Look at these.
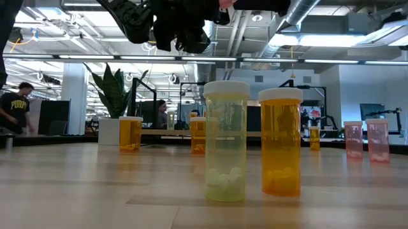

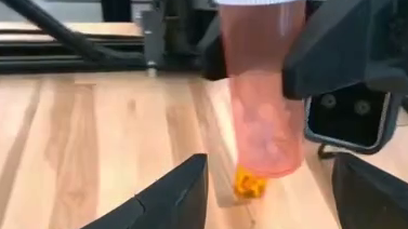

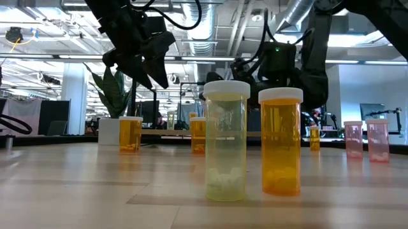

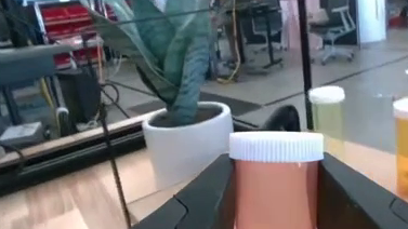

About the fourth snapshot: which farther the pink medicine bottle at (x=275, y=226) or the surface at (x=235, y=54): the surface at (x=235, y=54)
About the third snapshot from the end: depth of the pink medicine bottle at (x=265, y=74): 0.09 m
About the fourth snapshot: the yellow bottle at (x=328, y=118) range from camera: 0.27 m
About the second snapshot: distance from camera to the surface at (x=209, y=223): 0.39 m
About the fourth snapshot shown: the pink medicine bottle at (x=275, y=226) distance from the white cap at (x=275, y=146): 0.02 m
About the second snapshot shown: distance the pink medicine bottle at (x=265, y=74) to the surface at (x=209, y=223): 0.32 m
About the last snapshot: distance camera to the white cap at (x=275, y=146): 0.09 m
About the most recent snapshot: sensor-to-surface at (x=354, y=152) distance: 0.29 m
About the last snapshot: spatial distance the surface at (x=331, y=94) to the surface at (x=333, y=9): 5.22 m
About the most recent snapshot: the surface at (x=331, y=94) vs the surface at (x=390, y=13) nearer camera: the surface at (x=331, y=94)
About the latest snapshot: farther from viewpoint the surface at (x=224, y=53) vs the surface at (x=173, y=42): the surface at (x=224, y=53)
